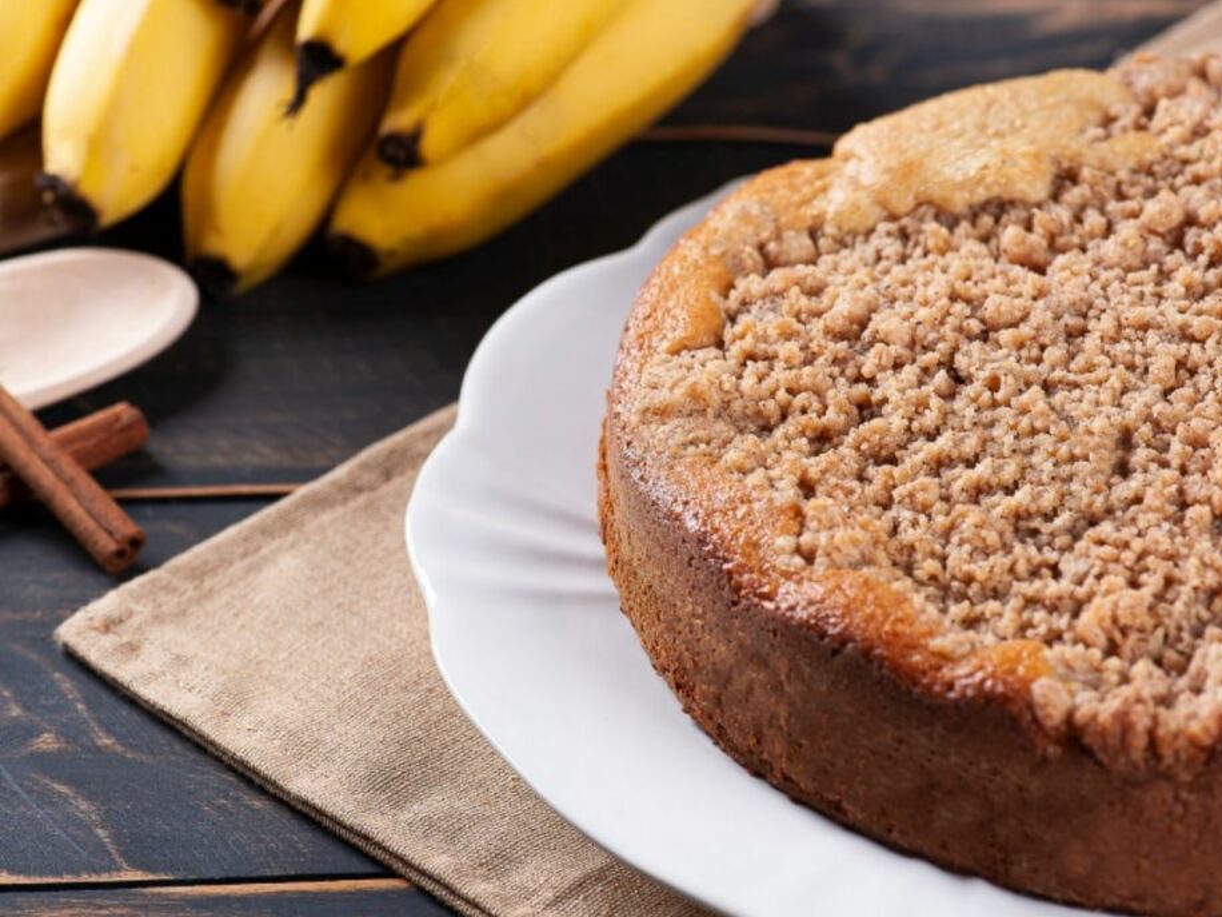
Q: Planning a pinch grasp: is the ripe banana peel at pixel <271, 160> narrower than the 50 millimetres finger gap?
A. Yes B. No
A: A
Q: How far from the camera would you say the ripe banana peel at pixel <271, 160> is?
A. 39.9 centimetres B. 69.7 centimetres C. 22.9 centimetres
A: B
